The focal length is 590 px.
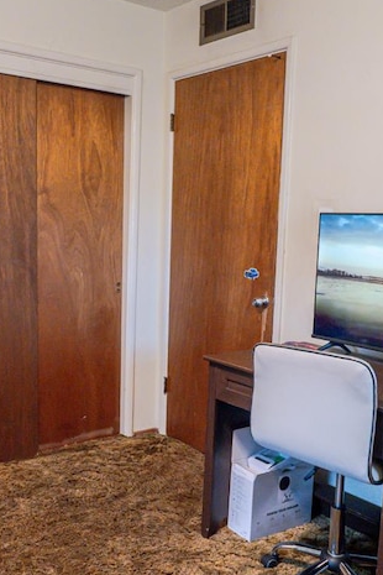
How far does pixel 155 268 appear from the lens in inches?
142

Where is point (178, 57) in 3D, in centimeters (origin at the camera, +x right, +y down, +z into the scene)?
(-8, -131, 344)

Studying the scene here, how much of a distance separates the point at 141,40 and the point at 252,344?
1863 millimetres

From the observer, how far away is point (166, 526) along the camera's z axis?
100 inches

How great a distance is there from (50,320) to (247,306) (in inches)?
43.3

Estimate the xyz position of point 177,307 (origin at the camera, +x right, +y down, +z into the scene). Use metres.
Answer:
(-0.09, 0.12, 3.51)

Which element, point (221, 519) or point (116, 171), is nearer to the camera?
point (221, 519)

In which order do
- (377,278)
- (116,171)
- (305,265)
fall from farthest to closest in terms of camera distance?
(116,171) > (305,265) > (377,278)

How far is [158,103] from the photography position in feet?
11.6

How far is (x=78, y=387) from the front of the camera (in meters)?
3.42

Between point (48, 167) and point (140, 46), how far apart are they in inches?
36.2

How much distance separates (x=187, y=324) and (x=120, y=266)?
53 centimetres

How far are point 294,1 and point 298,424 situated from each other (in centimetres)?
195

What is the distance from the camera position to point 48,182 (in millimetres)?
3179

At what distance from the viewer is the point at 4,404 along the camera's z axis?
3102 mm

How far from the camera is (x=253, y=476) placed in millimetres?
2413

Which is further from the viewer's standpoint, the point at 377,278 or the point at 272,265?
the point at 272,265

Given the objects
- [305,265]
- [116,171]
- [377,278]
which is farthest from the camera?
[116,171]

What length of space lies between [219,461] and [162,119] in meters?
2.06

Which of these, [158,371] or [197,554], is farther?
[158,371]

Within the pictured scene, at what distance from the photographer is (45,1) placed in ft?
10.0

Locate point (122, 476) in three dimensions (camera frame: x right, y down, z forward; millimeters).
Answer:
(-361, 988, 3037)

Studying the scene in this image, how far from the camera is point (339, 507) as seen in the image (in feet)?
7.03
